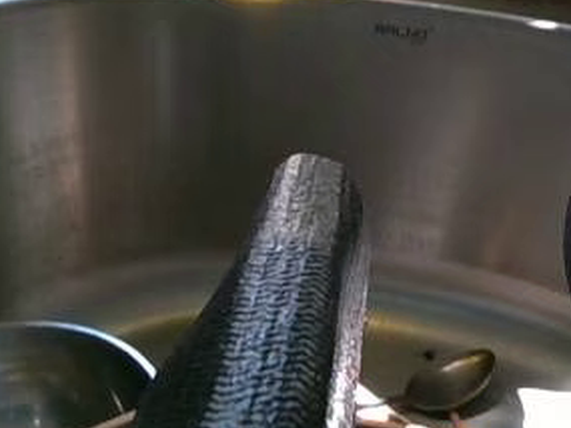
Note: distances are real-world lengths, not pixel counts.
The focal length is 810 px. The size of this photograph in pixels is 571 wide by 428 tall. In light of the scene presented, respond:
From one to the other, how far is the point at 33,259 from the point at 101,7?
0.471 ft

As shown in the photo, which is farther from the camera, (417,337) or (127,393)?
(417,337)

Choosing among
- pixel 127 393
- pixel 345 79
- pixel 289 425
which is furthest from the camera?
pixel 345 79

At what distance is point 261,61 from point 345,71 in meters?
0.050

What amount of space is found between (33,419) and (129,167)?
0.148m

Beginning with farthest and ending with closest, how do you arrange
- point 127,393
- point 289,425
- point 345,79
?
point 345,79 > point 127,393 > point 289,425

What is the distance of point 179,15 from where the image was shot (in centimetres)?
47.2

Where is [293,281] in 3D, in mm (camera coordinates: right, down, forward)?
(1, 6, 72)

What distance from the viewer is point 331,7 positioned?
0.468 metres

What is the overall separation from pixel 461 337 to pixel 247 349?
1.446ft

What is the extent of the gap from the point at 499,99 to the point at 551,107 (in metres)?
0.030

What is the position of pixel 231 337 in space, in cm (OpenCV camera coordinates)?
(-0.4, 1.0, 6.7)

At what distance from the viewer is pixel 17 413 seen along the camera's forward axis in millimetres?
405

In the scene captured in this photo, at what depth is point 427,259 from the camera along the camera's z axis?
1.665ft

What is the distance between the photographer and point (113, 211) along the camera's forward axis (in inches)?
19.28

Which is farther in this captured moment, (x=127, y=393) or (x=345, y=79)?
(x=345, y=79)

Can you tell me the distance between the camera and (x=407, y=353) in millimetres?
485

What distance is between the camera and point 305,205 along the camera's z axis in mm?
85

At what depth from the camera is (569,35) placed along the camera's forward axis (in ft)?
1.391

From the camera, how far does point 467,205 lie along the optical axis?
48.7 centimetres

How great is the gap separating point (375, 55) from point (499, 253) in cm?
14.2

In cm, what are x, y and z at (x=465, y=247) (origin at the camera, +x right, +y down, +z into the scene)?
(11.2, 2.1, 49.8)

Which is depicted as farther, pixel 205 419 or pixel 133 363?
pixel 133 363
